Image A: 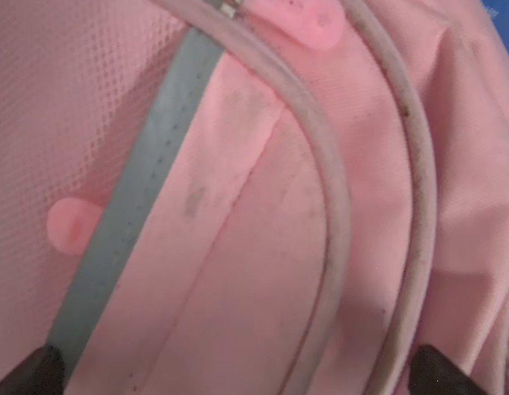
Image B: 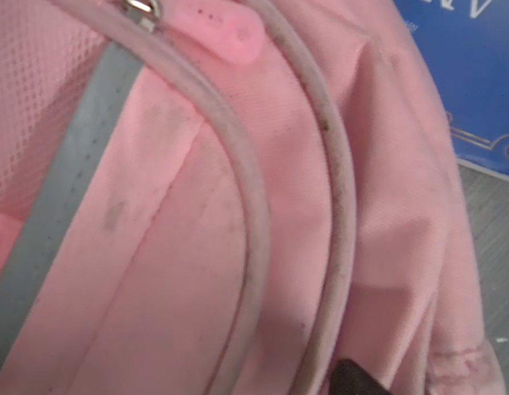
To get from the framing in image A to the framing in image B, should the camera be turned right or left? right
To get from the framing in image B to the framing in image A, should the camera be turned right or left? left
